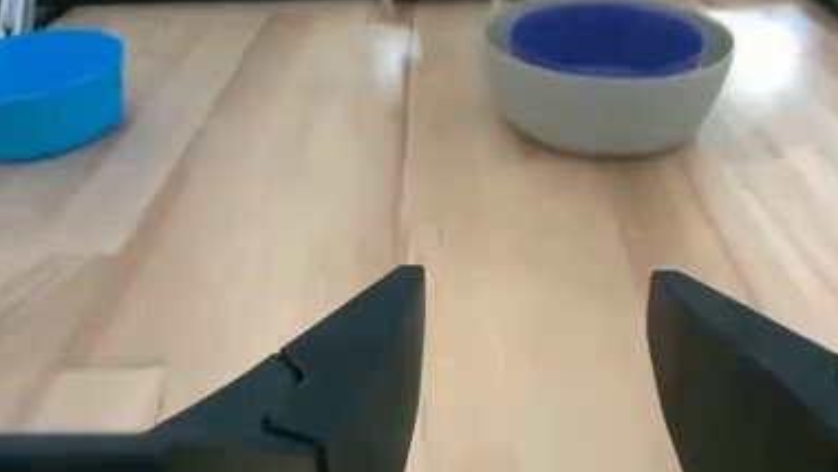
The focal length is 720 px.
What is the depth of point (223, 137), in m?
0.47
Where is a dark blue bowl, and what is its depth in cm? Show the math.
Position in the image: (600, 38)
Edges: (510, 39), (702, 39)
Size in the image = 702 − 510 = 192 px
Actual size ≈ 12.9 cm
Distance from the camera = focal length × actual size / size in the image = 720 × 12.9 / 192 = 48.4 cm
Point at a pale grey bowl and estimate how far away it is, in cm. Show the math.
Position in the image: (594, 115)
Edges: (488, 76), (724, 76)
Size in the image = 724 − 488 = 236 px
Actual size ≈ 14.4 cm
Distance from the camera = focal length × actual size / size in the image = 720 × 14.4 / 236 = 43.9 cm
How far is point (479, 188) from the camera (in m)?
0.42
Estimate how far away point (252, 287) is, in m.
0.35
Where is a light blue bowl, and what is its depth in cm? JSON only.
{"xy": [36, 102], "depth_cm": 41.6}
